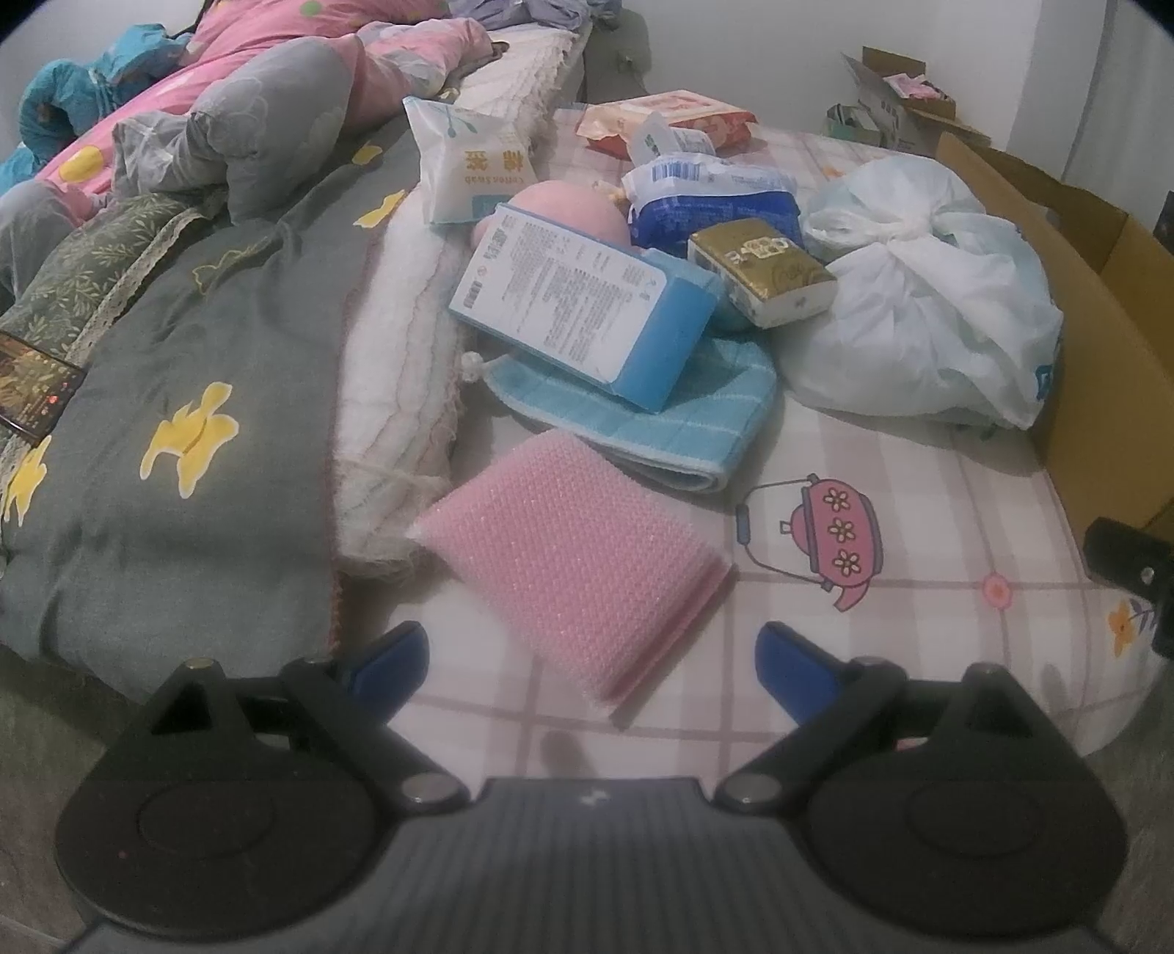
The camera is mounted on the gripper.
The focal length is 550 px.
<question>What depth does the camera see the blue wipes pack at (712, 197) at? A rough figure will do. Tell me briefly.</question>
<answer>Approximately 33 centimetres.</answer>
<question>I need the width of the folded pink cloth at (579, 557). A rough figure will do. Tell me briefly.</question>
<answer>About 11 centimetres.</answer>
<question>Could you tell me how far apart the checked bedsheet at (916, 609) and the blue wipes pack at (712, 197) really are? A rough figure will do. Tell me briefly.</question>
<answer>Around 29 centimetres.</answer>
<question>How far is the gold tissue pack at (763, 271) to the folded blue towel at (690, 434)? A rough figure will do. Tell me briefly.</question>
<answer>Roughly 10 centimetres.</answer>
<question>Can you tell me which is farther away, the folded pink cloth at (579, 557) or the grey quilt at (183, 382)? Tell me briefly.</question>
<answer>It would be the grey quilt.</answer>
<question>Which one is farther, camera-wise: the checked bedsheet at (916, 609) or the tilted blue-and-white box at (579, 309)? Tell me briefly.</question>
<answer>I'd go with the tilted blue-and-white box.</answer>
